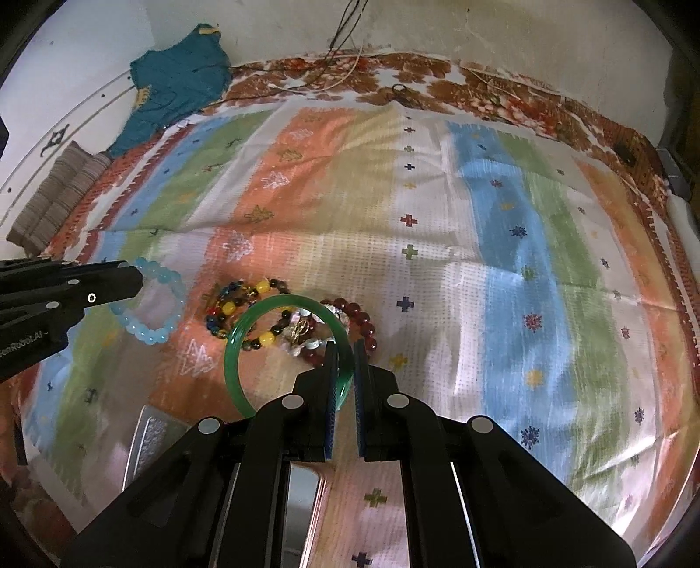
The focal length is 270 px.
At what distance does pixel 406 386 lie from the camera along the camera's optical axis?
0.205 m

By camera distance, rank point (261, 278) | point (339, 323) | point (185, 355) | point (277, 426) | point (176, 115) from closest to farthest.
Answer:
1. point (277, 426)
2. point (339, 323)
3. point (185, 355)
4. point (261, 278)
5. point (176, 115)

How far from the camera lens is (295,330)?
23.5 centimetres

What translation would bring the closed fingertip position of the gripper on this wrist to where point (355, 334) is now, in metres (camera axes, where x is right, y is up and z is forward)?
(0.005, -0.006, 0.109)

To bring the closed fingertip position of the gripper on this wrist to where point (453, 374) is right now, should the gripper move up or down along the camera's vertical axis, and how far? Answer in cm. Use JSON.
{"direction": "down", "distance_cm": 3.9}

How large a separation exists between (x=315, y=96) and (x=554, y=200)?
57.1 centimetres

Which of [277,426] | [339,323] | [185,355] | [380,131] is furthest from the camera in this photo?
[380,131]

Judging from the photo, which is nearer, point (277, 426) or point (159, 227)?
point (277, 426)

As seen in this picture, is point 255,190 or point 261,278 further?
point 255,190

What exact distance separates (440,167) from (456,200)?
80mm

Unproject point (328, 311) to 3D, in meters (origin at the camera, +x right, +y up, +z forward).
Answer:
(-0.010, -0.013, 0.132)

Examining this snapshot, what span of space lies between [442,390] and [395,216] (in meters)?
0.200

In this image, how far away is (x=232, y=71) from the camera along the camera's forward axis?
2.170ft

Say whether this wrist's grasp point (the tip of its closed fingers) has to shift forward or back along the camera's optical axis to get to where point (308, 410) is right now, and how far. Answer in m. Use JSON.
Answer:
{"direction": "back", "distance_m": 0.052}

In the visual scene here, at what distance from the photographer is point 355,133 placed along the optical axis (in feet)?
1.375

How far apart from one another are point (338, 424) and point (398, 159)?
360 mm

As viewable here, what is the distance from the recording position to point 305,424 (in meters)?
0.072

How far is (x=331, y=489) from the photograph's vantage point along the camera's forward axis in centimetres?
16.4

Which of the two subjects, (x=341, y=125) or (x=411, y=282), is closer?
(x=411, y=282)

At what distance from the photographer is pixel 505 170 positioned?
0.365m

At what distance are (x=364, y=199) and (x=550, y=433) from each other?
0.338 metres

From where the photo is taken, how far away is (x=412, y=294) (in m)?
0.254

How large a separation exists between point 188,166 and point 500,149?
0.590 metres

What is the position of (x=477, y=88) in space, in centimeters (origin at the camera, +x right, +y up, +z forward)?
(35.4, 54.7, 53.0)

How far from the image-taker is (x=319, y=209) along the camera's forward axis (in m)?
0.318

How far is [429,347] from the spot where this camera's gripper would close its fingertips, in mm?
117

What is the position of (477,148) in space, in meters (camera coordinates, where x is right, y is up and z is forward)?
(0.229, 0.247, 0.400)
